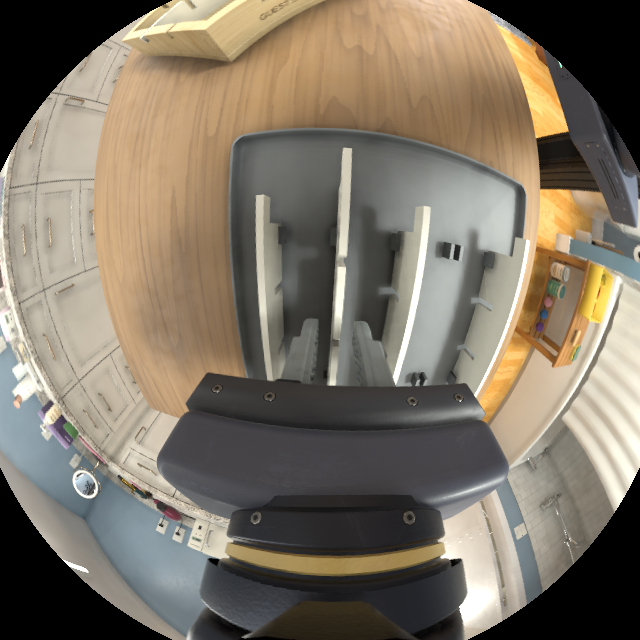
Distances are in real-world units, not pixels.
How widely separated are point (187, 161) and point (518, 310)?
0.40 metres

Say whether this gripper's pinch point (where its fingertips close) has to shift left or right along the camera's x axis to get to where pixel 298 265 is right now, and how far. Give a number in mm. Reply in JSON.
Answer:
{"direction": "left", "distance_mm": 30}

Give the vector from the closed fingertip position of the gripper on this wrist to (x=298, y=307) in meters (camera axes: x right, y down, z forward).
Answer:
(-0.031, -0.020, 0.027)

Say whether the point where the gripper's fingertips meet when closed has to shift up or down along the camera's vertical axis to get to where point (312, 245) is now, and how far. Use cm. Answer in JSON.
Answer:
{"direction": "up", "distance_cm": 7.0}

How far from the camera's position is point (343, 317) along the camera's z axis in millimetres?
192

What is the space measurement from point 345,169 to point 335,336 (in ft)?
0.35

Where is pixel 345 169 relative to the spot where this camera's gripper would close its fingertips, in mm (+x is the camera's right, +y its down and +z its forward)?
(2, -94, -65)

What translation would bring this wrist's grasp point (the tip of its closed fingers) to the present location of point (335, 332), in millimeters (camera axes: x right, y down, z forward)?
(-2, 0, -21)

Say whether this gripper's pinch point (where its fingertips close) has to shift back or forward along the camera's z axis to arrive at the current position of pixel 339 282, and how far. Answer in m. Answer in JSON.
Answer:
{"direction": "back", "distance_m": 0.036}

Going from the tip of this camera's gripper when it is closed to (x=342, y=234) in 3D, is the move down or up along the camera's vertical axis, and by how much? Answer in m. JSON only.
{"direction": "up", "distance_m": 0.058}

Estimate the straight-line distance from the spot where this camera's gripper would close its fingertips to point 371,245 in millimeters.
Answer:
76

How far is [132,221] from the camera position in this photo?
15.7 centimetres

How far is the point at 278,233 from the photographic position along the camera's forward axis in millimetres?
150

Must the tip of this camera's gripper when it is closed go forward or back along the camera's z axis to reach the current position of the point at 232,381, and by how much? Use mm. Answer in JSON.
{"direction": "back", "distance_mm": 89}

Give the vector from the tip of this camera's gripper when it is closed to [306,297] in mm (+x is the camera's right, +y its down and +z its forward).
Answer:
(-24, -28, 22)

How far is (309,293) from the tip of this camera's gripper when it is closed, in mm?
43

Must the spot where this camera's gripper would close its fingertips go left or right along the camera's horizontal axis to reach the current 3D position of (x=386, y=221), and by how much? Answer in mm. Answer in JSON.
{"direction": "right", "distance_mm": 42}

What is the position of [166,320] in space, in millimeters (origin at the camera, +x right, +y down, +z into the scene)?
(-184, 1, 209)

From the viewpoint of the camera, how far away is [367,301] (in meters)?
0.18
